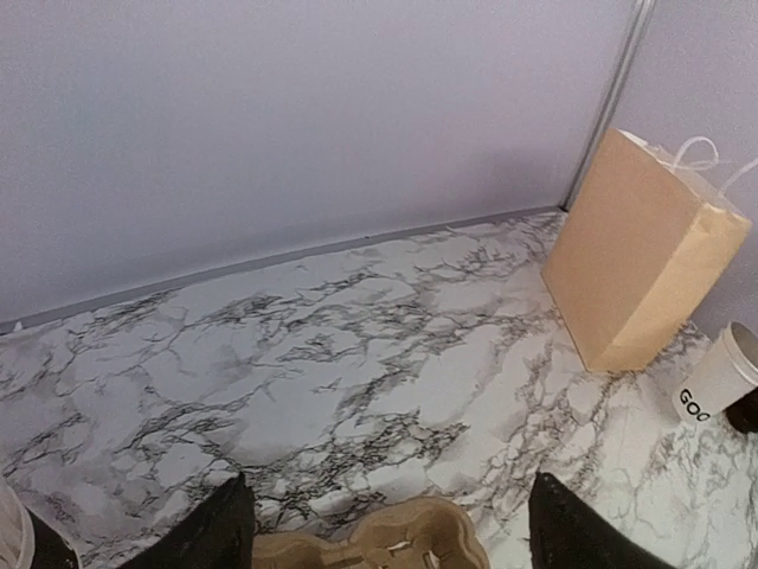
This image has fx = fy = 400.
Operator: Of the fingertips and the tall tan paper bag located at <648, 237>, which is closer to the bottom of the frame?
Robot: The fingertips.
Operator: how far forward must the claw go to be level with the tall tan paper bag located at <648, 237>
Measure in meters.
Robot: 0.323 m.
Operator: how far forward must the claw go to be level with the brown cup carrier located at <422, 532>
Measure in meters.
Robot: 0.123 m.
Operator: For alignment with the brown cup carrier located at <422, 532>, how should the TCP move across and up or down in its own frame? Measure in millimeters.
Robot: 29 mm right, then 222 mm down.
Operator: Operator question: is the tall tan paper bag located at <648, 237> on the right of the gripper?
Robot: Yes.
